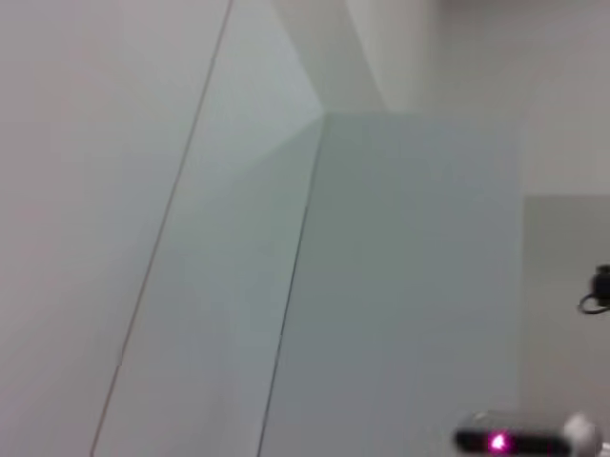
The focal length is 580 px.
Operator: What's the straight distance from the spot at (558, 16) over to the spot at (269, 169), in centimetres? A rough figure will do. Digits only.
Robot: 170
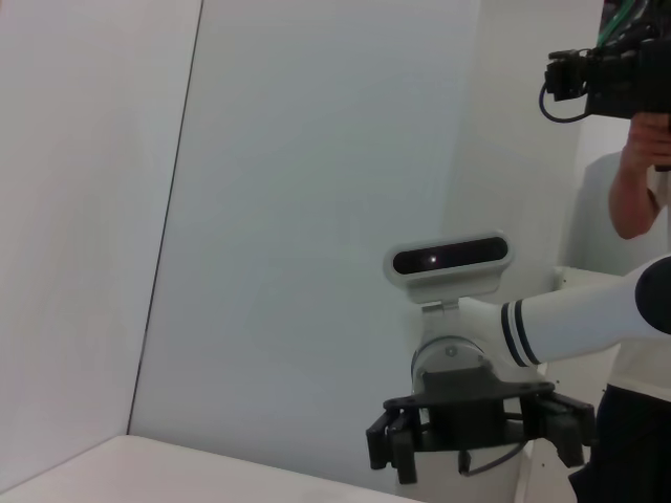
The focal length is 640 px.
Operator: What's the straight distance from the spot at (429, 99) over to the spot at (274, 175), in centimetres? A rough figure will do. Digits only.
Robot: 23
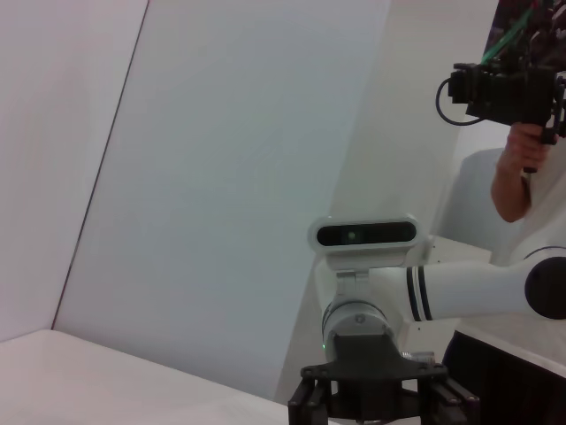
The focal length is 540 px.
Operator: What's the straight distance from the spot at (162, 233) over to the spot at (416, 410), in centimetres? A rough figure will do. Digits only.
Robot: 57
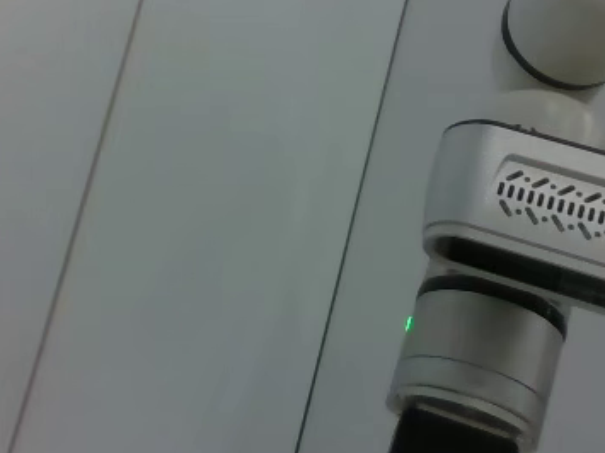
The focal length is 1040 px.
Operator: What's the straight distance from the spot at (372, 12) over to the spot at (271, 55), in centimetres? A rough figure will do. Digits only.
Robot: 17
